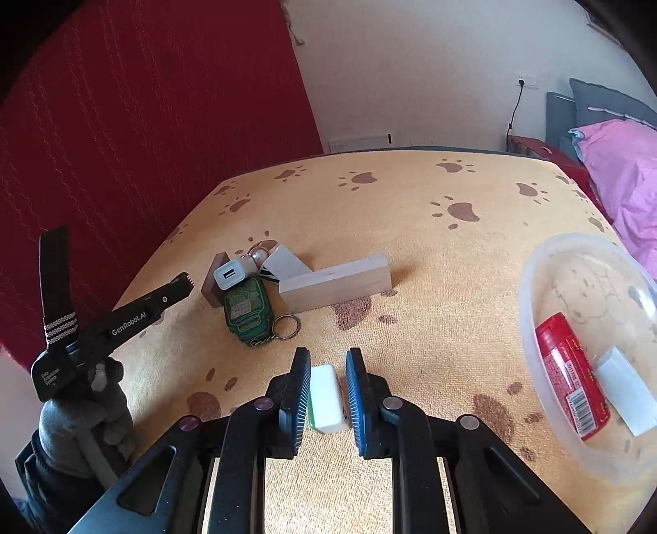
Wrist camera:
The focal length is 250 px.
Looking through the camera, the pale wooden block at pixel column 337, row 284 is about 20.0 cm away.
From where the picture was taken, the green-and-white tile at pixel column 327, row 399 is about 13.7 cm away.
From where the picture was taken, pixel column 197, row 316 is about 24.8 cm away.
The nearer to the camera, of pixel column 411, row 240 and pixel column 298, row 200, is pixel column 411, row 240.
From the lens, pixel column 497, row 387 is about 13.4 cm away.
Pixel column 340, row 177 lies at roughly 38.0 cm from the camera.
